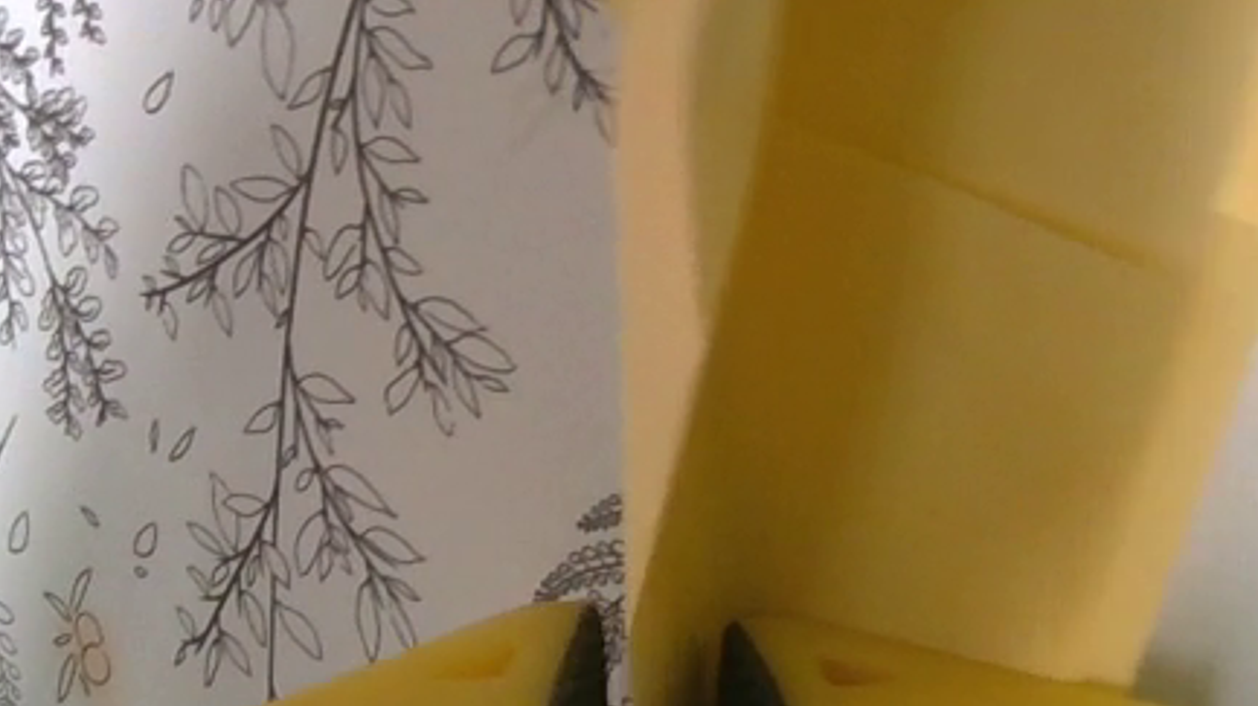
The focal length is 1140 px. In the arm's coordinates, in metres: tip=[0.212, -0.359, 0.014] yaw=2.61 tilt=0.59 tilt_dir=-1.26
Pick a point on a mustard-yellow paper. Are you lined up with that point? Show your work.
Mustard-yellow paper: pixel (986, 1)
Where the gripper would land: (711, 657)
Gap right in the picture ≈ 0.023 m
Gap up in the picture ≈ 0.051 m
Picture right, in the arm's axes = (cos(yaw), sin(yaw)) = (cos(2.61), sin(2.61)) = (-0.862, 0.507)
Picture up, in the arm's axes = (-sin(yaw), cos(yaw)) = (-0.507, -0.862)
Move = gap right × picture right + gap up × picture up = 0.023 × (-0.862, 0.507) + 0.051 × (-0.507, -0.862) = (-0.046, -0.032) m
Target = tip + move = (0.212, -0.359) + (-0.046, -0.032) = (0.166, -0.391) m
Length of the move = √((-0.046)² + (-0.032)²) = 0.056 m
Lined up (within 0.02 m)? 0.056 ≥ 0.02, so no
